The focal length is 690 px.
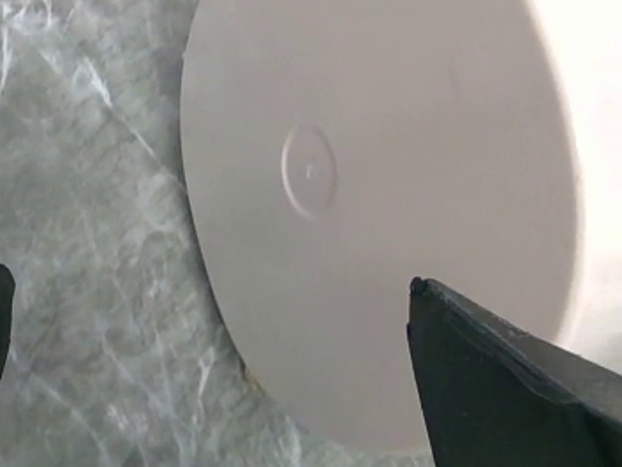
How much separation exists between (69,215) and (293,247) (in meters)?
0.135

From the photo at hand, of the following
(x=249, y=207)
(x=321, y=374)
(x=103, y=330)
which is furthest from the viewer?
(x=103, y=330)

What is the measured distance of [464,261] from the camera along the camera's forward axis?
8.49 inches

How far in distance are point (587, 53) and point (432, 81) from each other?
0.142ft

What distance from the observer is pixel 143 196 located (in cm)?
37.9

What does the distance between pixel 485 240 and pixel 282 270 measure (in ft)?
0.376

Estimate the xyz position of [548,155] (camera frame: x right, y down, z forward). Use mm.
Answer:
(61, -20, 186)

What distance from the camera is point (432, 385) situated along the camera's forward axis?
0.447 feet

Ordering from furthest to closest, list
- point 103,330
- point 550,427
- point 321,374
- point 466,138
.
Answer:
1. point 103,330
2. point 321,374
3. point 466,138
4. point 550,427

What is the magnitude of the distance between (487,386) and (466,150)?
112mm

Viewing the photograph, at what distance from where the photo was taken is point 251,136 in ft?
1.008

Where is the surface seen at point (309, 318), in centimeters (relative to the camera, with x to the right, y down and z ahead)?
(-0.1, 3.5, 29.3)

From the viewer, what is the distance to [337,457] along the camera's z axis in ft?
1.327

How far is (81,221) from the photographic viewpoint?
1.168 ft

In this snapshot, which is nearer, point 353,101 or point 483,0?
point 483,0

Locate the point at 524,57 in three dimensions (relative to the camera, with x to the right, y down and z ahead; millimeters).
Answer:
(56, -46, 186)

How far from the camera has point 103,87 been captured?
0.382m

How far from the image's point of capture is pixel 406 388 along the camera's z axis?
9.82 inches

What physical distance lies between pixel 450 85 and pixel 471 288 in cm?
6.1

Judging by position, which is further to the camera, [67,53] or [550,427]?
[67,53]

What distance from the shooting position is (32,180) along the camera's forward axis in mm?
347

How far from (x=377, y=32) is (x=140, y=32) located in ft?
0.732

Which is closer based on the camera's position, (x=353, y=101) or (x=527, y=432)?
(x=527, y=432)
